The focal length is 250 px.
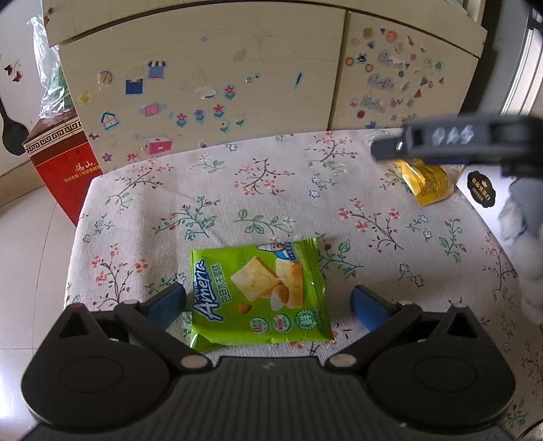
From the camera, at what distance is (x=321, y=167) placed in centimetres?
23.2

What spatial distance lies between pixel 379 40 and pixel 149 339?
0.308 meters

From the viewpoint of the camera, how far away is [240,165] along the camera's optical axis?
0.233 m

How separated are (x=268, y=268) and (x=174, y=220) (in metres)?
0.096

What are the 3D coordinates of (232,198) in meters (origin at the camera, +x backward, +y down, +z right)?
(-0.203, -0.023, -0.029)

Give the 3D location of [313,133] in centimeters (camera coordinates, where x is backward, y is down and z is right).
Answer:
(-27.0, -10.6, 5.1)

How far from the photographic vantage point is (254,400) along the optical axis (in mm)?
46

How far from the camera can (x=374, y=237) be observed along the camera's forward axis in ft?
0.582

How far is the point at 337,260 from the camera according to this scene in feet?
0.542

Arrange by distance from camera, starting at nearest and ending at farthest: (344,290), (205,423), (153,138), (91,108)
(205,423) → (344,290) → (91,108) → (153,138)

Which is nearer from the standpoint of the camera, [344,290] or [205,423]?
[205,423]

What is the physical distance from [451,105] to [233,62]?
33.9 cm

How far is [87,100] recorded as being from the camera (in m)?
0.163

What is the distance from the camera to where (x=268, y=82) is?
21.2 cm

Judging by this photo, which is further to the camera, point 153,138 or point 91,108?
point 153,138

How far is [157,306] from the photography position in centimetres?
10.3

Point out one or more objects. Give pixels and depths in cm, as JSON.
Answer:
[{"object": "yellow packet", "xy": [429, 185], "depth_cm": 18.8}, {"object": "tabletop", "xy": [237, 189], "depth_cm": 21.0}, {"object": "pale cabinet", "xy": [203, 61], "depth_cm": 17.9}, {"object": "green packet", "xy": [259, 295], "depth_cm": 12.4}, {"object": "red box", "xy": [64, 163], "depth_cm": 34.3}]

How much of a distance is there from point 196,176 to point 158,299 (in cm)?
14.1
